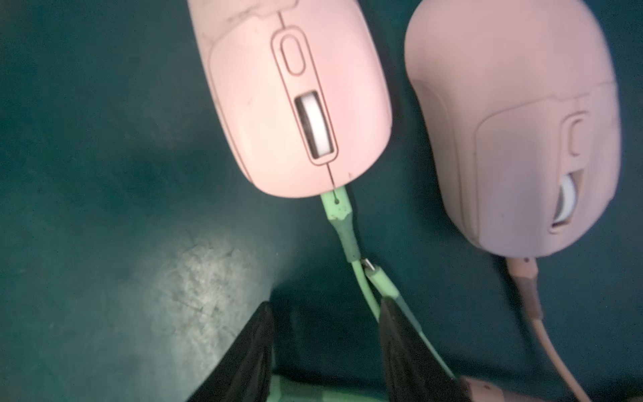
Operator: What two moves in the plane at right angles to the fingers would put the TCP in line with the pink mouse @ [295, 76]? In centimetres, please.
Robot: 0.9 cm left and 8.6 cm up, then it's aligned.
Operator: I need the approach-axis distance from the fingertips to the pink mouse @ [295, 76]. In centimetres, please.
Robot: Around 1.9 cm to go.
